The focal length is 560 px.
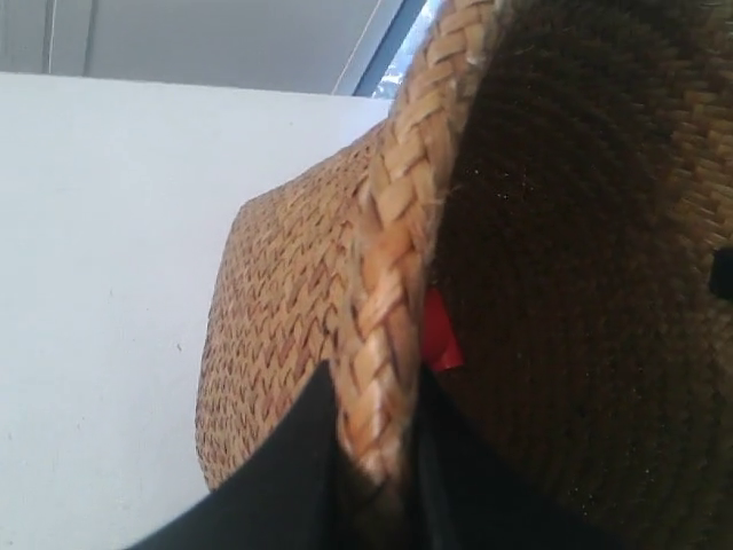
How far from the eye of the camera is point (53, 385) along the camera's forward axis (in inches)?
15.31

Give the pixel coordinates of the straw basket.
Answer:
(276, 332)

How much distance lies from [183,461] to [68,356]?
0.11 meters

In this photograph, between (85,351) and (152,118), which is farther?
(152,118)

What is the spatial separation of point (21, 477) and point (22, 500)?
0.01m

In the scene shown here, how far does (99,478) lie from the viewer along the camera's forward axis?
0.36 m

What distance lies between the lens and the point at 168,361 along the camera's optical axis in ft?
1.43

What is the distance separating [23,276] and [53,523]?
18.3 cm

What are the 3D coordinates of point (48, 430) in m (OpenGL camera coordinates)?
(-0.205, -0.118, -0.370)

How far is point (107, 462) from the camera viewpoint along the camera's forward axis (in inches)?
14.68

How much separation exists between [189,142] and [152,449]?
32.6cm

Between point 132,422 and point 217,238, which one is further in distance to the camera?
point 217,238

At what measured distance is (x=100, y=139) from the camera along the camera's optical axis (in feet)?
1.79

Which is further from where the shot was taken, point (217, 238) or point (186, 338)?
point (217, 238)

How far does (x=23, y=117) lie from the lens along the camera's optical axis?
1.717 ft

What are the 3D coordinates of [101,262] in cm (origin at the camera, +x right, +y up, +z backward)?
(-21.5, -1.1, -46.4)

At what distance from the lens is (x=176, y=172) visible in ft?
1.84

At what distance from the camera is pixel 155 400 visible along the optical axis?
1.353 feet
